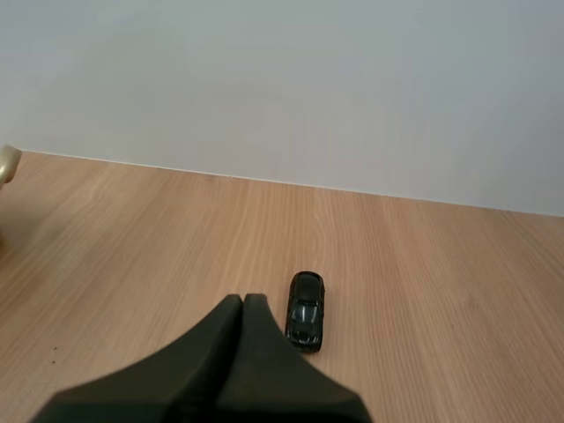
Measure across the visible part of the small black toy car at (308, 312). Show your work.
Actual size ≈ 2.7 cm
Edges: (287, 311), (323, 313)
Size in pixels = √((323 - 287)² + (313 - 311)²) = 36 px
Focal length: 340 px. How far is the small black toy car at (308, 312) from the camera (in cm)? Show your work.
Depth = focal length × actual size / size in pixels = 340 × 2.7 / 36 = 25.5 cm
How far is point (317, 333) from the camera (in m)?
0.240
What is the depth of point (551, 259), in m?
0.362
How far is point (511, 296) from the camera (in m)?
0.311
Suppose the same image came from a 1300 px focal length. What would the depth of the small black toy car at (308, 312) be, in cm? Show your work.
Depth = focal length × actual size / size in pixels = 1300 × 2.7 / 36 = 97.5 cm
